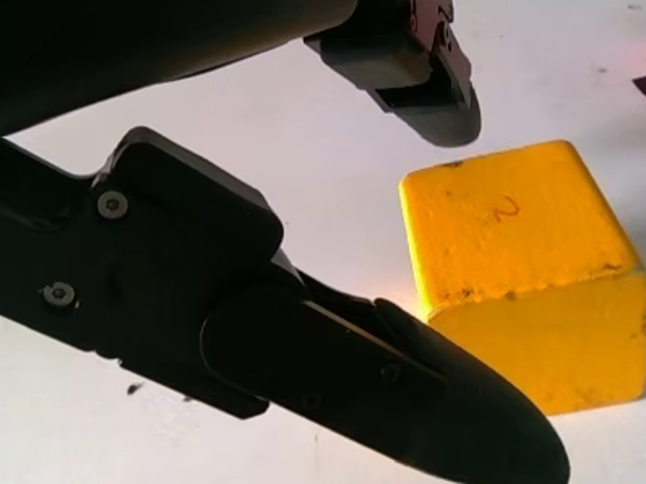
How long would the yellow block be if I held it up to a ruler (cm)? approx. 6.4 cm
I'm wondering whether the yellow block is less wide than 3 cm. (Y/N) N
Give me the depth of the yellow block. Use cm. approx. 12.9 cm
